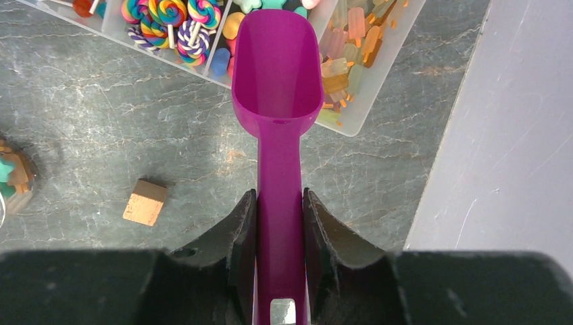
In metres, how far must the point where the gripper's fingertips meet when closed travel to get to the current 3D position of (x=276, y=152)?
0.023

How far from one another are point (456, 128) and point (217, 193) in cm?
30.7

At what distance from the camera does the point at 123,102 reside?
26.7 cm

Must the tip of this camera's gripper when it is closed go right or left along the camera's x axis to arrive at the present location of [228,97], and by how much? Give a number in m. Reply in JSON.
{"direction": "left", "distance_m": 0.054}

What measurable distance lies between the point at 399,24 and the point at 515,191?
23.1 centimetres

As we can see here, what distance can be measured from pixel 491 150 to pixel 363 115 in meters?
0.193

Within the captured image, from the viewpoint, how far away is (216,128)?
0.297 m

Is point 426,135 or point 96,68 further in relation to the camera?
point 426,135

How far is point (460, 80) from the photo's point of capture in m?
0.343

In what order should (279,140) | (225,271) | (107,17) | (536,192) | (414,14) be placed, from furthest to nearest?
(536,192) → (414,14) → (107,17) → (279,140) → (225,271)

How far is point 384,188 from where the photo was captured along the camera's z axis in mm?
379

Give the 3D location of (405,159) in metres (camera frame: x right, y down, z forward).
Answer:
(0.152, -0.005, 0.369)

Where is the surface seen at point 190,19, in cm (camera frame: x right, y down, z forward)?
(-7.5, -11.3, 22.9)

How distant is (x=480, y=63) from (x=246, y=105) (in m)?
0.306

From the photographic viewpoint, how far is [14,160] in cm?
25.0

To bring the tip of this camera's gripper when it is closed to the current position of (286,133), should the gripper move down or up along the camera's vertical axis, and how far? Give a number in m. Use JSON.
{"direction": "up", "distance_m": 0.033}

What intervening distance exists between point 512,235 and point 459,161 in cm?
10.7

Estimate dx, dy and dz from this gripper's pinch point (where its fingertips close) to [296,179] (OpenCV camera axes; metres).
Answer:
(0.007, -0.009, -0.003)

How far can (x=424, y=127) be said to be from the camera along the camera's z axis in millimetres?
357

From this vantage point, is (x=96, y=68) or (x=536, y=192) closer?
(x=96, y=68)

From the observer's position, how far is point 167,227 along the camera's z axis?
327mm

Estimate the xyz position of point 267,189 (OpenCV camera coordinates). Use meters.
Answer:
(-0.009, 0.012, 0.142)

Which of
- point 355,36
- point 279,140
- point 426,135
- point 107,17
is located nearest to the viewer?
point 279,140

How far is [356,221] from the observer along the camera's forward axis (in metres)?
0.389

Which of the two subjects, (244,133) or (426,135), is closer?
(244,133)

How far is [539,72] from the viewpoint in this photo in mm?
307

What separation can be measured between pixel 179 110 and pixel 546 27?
386mm
